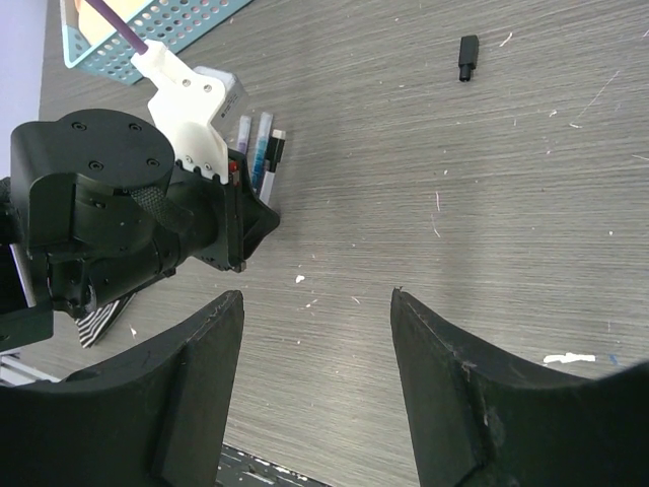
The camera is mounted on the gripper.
<question>Are the gripper fingertips closer than 0.1 metres to the blue pen at x=267, y=117?</question>
<answer>No.</answer>
